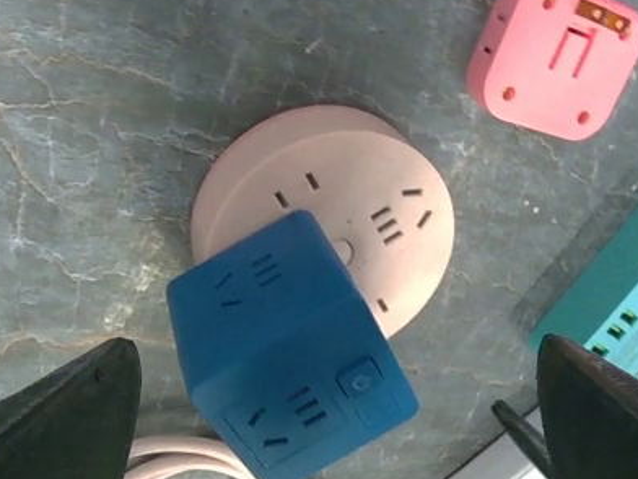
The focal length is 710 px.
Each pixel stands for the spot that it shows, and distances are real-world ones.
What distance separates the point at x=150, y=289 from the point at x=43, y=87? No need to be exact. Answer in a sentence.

The point at x=150, y=289 and the point at x=43, y=87 sit about 9 centimeters from each other.

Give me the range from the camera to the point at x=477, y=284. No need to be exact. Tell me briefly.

The depth of the point at x=477, y=284 is 34 centimeters.

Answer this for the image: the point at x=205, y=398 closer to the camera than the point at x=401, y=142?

Yes.

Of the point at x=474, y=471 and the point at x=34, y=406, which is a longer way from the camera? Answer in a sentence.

In terms of distance to the camera, between the point at x=474, y=471 and the point at x=34, y=406 the larger belongs to the point at x=474, y=471.

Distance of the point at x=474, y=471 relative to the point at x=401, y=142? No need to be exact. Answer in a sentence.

A straight line from the point at x=401, y=142 to the point at x=474, y=471 would be 22 centimeters long.

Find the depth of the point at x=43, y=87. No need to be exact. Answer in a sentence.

The point at x=43, y=87 has a depth from the camera of 24 centimeters.

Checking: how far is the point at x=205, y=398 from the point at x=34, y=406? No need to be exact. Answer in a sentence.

The straight-line distance between the point at x=205, y=398 and the point at x=34, y=406 is 10 centimeters.

